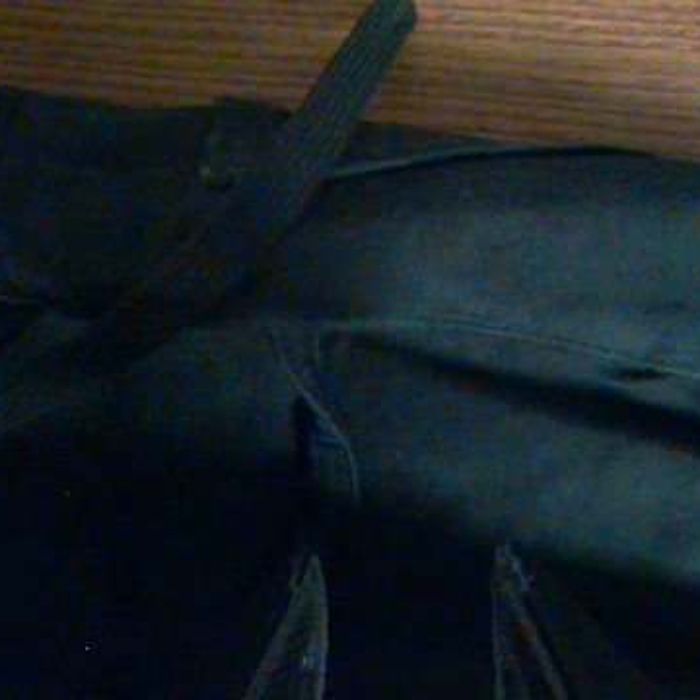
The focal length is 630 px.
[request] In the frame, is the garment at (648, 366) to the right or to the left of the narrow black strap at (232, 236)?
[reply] Right
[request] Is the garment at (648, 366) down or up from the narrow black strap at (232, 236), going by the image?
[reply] Down
